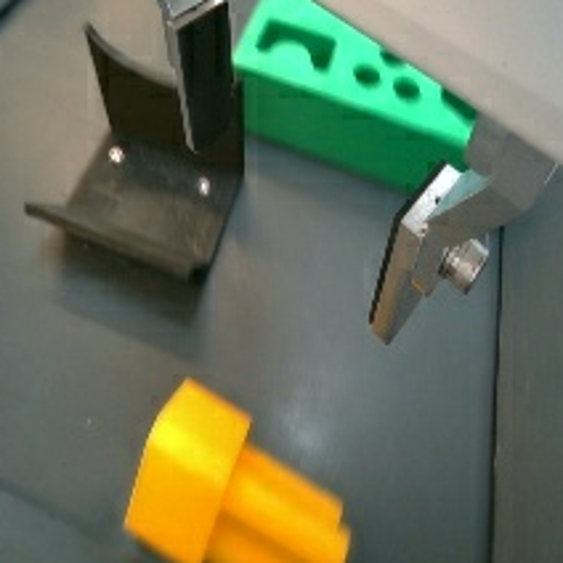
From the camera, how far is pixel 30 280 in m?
0.289

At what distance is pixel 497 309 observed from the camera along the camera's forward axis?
0.305 metres

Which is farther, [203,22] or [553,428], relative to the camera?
[553,428]

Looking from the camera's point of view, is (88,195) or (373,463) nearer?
(373,463)

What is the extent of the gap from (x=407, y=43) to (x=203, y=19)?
0.091 metres

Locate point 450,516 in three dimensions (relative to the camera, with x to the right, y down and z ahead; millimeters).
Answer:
(99, 103, 242)

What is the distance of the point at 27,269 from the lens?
293mm

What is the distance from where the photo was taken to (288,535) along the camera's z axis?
0.190 meters

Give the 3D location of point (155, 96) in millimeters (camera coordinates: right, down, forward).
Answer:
(-95, -104, 310)

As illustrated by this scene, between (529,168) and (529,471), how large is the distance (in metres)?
0.199

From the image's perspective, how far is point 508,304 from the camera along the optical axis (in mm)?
293

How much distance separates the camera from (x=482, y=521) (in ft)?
0.795

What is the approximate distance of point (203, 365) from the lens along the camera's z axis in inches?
10.69

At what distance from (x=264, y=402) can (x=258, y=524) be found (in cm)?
7.8

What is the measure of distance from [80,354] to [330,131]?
0.224 metres

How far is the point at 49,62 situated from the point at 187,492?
353 millimetres

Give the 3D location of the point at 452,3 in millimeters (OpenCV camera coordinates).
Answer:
(27, -33, 66)

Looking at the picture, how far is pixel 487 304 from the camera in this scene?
0.307 metres

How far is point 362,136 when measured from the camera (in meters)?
0.328

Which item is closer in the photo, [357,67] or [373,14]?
[373,14]

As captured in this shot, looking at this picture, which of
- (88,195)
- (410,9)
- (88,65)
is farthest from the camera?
(88,65)

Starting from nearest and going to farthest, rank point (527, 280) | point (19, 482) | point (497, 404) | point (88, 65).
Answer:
point (19, 482), point (497, 404), point (527, 280), point (88, 65)

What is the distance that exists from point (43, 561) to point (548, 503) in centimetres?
25.9
